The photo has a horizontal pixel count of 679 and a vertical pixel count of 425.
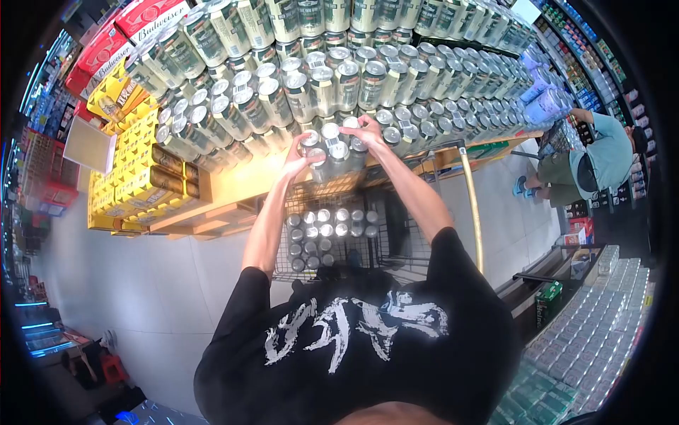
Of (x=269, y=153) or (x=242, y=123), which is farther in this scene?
(x=269, y=153)

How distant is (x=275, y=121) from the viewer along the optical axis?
56.4 cm

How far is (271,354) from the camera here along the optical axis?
0.763 ft

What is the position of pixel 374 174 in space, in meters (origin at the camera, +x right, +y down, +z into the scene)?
(0.184, -0.156, 0.919)

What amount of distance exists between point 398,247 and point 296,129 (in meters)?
0.59

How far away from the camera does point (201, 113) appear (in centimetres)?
43.5

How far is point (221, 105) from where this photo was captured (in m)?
0.44

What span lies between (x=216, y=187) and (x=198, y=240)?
856 millimetres

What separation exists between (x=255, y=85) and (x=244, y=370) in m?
0.59

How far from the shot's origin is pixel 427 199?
16.59 inches

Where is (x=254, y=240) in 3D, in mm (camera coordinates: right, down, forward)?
(-162, 62, 433)

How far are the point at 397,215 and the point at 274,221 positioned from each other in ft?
1.77

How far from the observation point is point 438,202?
41.2 centimetres

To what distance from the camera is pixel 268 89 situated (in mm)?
443

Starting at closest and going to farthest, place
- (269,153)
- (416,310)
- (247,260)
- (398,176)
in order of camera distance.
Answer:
(416,310) → (247,260) → (398,176) → (269,153)

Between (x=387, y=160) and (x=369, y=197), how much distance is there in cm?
62.2

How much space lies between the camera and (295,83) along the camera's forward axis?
44.7 centimetres

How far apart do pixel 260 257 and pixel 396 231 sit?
1.949 feet

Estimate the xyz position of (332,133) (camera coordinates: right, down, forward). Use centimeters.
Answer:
(0.0, -22.4, 59.9)

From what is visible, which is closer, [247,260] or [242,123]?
[247,260]

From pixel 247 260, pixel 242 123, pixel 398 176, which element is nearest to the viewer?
pixel 247 260

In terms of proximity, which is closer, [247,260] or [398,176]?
[247,260]

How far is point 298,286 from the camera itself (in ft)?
2.18
